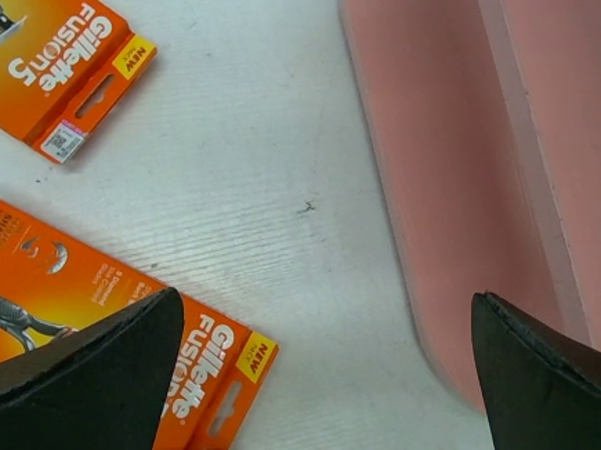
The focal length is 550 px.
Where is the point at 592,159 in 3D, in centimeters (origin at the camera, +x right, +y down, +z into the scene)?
(10.7, -2.4, 19.1)

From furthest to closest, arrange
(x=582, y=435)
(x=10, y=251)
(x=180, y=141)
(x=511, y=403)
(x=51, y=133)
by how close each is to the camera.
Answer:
(x=180, y=141), (x=51, y=133), (x=10, y=251), (x=511, y=403), (x=582, y=435)

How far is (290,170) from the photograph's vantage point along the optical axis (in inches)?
14.73

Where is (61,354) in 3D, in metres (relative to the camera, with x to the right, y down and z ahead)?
(-0.042, 0.023, 0.100)

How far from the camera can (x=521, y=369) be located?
10.3 cm

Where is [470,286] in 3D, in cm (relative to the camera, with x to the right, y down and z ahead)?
(11.2, 4.0, 34.9)

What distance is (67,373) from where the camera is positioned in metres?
0.091

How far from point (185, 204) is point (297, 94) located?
0.356ft

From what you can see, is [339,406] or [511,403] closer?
[511,403]

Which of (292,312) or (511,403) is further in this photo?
(292,312)

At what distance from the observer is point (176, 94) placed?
37.2 cm

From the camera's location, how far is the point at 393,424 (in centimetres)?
35.6

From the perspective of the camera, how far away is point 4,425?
75 mm

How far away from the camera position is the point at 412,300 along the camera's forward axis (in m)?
0.355

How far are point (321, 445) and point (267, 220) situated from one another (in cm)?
15.1

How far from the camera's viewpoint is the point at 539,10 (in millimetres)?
198

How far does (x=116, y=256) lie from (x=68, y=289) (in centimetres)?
3.8

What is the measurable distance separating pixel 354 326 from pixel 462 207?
0.107 m

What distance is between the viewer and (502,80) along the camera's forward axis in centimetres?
20.3

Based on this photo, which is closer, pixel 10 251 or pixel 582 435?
pixel 582 435

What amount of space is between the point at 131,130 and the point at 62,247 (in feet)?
0.291

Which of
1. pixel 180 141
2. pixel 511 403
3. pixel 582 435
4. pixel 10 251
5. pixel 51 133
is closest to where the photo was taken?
pixel 582 435

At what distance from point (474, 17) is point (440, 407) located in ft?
0.902
